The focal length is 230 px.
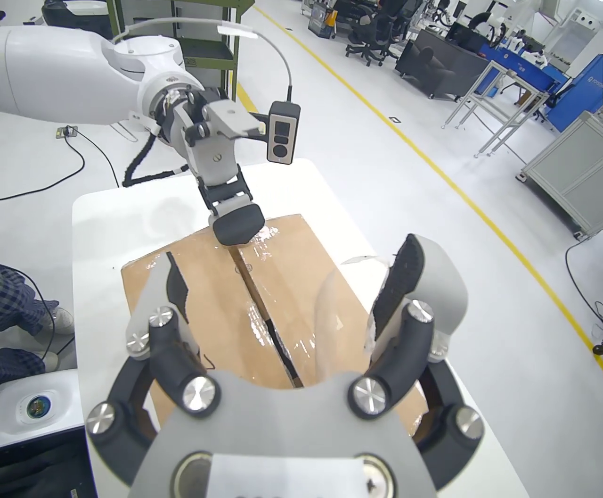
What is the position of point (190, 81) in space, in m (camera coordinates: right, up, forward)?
(-0.108, 0.170, 0.234)

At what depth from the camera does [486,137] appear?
111.88 inches

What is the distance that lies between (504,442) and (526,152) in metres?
3.873

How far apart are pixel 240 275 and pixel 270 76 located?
2755 millimetres

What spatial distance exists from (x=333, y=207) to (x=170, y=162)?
117.5cm

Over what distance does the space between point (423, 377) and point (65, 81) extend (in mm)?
363

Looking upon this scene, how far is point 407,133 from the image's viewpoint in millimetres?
2341

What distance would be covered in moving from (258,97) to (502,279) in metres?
2.468

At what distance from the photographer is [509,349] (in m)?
1.180

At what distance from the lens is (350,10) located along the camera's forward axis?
3513mm

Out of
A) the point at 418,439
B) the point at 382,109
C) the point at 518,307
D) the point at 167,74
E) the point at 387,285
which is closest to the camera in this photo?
the point at 418,439

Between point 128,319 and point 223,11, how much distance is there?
1863 millimetres

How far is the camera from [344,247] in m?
0.521

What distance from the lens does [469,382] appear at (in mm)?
1043

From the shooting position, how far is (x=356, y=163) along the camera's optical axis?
1.819m

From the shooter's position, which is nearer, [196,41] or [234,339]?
[234,339]

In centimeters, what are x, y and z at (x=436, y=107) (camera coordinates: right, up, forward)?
(209.9, 188.4, 302.5)

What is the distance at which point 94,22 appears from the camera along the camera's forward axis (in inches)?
66.64

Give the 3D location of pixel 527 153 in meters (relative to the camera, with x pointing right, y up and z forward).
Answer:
(3.461, 1.244, 2.910)

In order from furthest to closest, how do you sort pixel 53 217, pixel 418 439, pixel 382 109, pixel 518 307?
pixel 382 109
pixel 518 307
pixel 53 217
pixel 418 439

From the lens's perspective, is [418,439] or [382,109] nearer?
[418,439]

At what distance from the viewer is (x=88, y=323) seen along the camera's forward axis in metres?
0.337

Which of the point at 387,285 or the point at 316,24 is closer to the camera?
the point at 387,285
